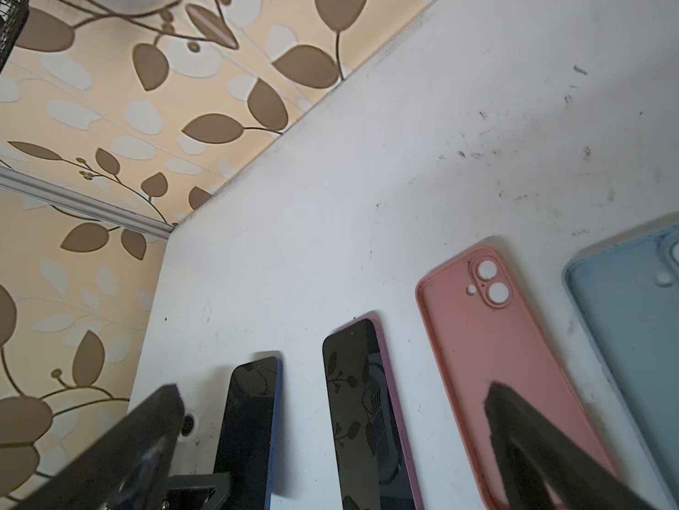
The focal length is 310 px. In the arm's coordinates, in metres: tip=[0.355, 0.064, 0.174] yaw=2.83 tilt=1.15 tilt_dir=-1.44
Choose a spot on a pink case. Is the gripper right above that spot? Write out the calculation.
Pink case: at (485, 336)
Spot straight below the gripper: (506, 410)
Error right in the picture ~ -0.002 m
Error up in the picture ~ 0.043 m
Picture right, in the arm's axes = (cos(yaw), sin(yaw)) = (cos(2.83), sin(2.83)) = (-0.952, 0.307)
Picture up, in the arm's axes = (-sin(yaw), cos(yaw)) = (-0.307, -0.952)
Move = error right * picture right + error up * picture up = -0.002 * (-0.952, 0.307) + 0.043 * (-0.307, -0.952) = (-0.011, -0.042) m
Target = tip + move = (0.355, 0.064) + (-0.011, -0.042) = (0.344, 0.022) m
Distance to move = sqrt((-0.011)**2 + (-0.042)**2) = 0.043 m
Lined up (within 0.02 m)? 0.043 >= 0.02, so no
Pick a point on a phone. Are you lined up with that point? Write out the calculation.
Phone: at (372, 451)
Spot straight below the gripper: (506, 410)
Error right in the picture ~ -0.106 m
Error up in the picture ~ -0.028 m
Picture right, in the arm's axes = (cos(yaw), sin(yaw)) = (cos(2.83), sin(2.83)) = (-0.952, 0.307)
Picture up, in the arm's axes = (-sin(yaw), cos(yaw)) = (-0.307, -0.952)
Move = error right * picture right + error up * picture up = -0.106 * (-0.952, 0.307) + (-0.028) * (-0.307, -0.952) = (0.110, -0.006) m
Target = tip + move = (0.355, 0.064) + (0.110, -0.006) = (0.465, 0.058) m
Distance to move = sqrt(0.110**2 + (-0.006)**2) = 0.110 m
Lined up (within 0.02 m)? 0.110 >= 0.02, so no
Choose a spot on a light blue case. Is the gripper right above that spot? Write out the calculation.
Light blue case: at (678, 342)
Spot straight below the gripper: (506, 410)
Error right in the picture ~ 0.089 m
Error up in the picture ~ 0.029 m
Picture right, in the arm's axes = (cos(yaw), sin(yaw)) = (cos(2.83), sin(2.83)) = (-0.952, 0.307)
Picture up, in the arm's axes = (-sin(yaw), cos(yaw)) = (-0.307, -0.952)
Move = error right * picture right + error up * picture up = 0.089 * (-0.952, 0.307) + 0.029 * (-0.307, -0.952) = (-0.094, 0.000) m
Target = tip + move = (0.355, 0.064) + (-0.094, 0.000) = (0.261, 0.064) m
Distance to move = sqrt((-0.094)**2 + 0.000**2) = 0.094 m
Lined up (within 0.02 m)? 0.094 >= 0.02, so no
